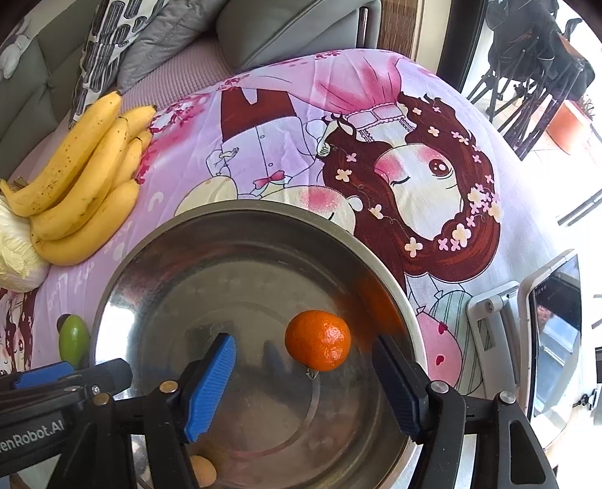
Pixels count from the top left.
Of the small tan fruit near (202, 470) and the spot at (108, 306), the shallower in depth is the small tan fruit near (202, 470).
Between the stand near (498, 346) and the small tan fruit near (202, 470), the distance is 23.2 cm.
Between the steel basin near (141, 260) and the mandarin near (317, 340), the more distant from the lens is the steel basin.
